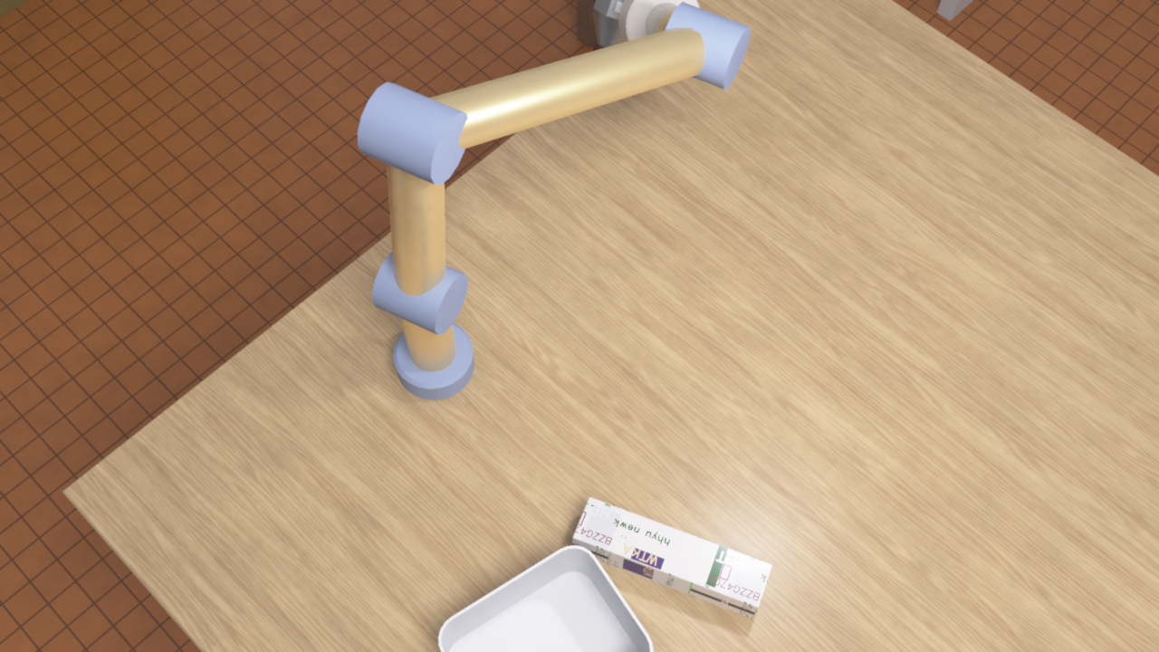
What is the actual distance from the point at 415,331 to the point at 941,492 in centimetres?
56.3

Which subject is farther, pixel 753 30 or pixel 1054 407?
pixel 753 30

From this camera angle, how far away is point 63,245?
2.422m

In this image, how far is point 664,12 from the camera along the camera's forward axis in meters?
1.257

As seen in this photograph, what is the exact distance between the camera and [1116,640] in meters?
1.195

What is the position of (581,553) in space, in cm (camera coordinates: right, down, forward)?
(0.2, 21.6, 116.8)

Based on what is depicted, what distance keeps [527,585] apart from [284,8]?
1918 mm

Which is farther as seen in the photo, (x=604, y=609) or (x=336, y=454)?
(x=336, y=454)

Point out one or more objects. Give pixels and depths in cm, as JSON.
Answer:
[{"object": "box", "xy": [673, 557], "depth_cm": 119.0}]

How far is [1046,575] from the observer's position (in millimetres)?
1226

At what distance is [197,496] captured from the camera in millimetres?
1257

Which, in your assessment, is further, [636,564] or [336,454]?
[336,454]

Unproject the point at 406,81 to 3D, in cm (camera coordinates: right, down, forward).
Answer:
(-37.1, -52.2, 263.1)

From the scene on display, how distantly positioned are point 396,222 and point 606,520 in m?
0.360

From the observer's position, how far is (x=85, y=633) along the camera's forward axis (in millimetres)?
2053

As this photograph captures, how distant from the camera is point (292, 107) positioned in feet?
8.513

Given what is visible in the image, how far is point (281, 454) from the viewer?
128.1 centimetres

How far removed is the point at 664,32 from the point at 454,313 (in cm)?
33.6
